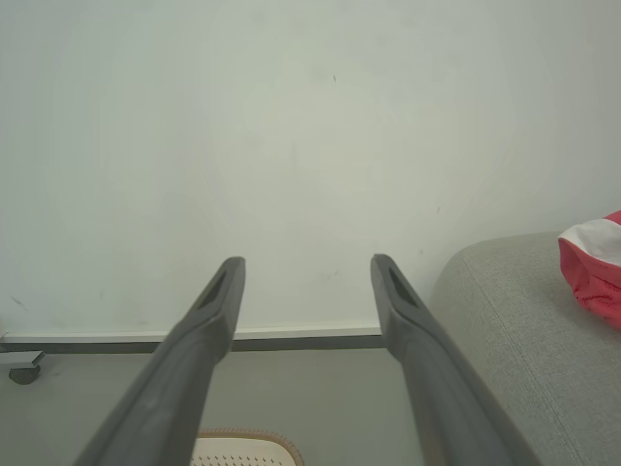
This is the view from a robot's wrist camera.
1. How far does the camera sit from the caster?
29.0 inches
